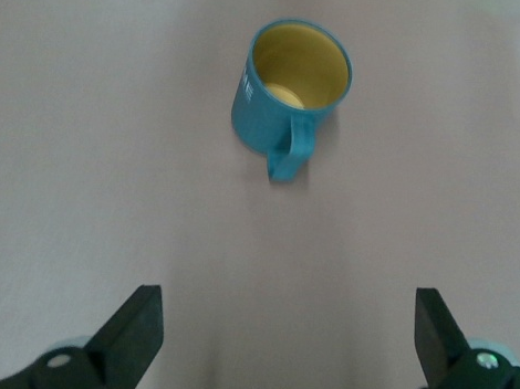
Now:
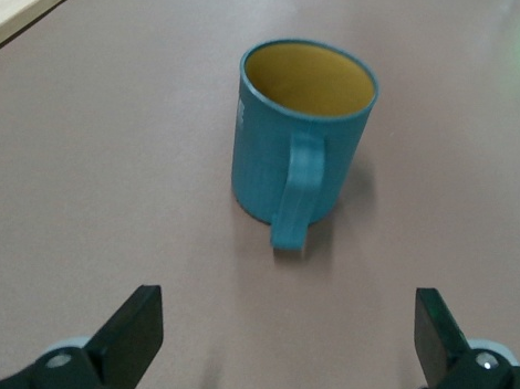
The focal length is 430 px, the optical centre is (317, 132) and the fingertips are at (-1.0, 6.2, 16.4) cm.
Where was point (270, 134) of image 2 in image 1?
[274, 113]
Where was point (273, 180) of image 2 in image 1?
[272, 135]
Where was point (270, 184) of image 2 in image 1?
[269, 136]
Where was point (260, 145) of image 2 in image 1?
[264, 117]
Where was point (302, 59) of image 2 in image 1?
[294, 35]
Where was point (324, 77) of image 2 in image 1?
[310, 51]
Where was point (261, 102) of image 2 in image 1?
[269, 96]
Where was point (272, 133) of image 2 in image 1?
[276, 113]
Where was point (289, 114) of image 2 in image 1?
[291, 109]
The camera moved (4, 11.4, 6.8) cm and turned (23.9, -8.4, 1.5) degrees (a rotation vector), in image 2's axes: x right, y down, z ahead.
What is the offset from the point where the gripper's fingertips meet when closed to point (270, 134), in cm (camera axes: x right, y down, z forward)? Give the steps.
Match in image 1: (274, 113)
Lens distortion: small
Corrected for the turn = (274, 113) rotated by (-23.9, 8.4, -1.5) degrees = (339, 301)
Parallax in y = 301 - 134 = 167 px
Pixels from centre = 301 - 132 = 169 px
Depth = (focal length * move down - pixels from centre * move ahead) / parallax = (430 * 11.4 - 169 * 6.8) / 167 = (4902 - 1149.2) / 167 = 3752.8 / 167 = 22.5 cm
Right of the camera = (x - centre x) * depth / focal length = (270 - 317) * 22.5 / 430 = -2.5 cm
Down from the camera = (y - centre y) * depth / focal length = (134 - 132) * 22.5 / 430 = 0.1 cm
From the fingertips = (right, down, depth) - fingertips = (-2.5, 0.1, 22.5) - (-1.0, 6.2, 16.4) = (-1.5, -6.1, 6.1) cm
Between the fingers? no
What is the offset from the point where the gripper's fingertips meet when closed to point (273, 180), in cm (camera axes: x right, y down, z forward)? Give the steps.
Match in image 1: (272, 135)
Lens distortion: small
Corrected for the turn = (272, 135) rotated by (-23.9, 8.4, -1.5) degrees = (338, 326)
Parallax in y = 326 - 180 = 146 px
Pixels from centre = 326 - 132 = 194 px
Depth = (focal length * move down - pixels from centre * move ahead) / parallax = (430 * 11.4 - 194 * 6.8) / 146 = (4902 - 1319.2) / 146 = 3582.8 / 146 = 24.5 cm
Right of the camera = (x - centre x) * depth / focal length = (273 - 317) * 24.5 / 430 = -2.5 cm
Down from the camera = (y - centre y) * depth / focal length = (180 - 132) * 24.5 / 430 = 2.7 cm
From the fingertips = (right, down, depth) - fingertips = (-2.5, 2.7, 24.5) - (-1.0, 6.2, 16.4) = (-1.5, -3.5, 8.1) cm
Between the fingers? no
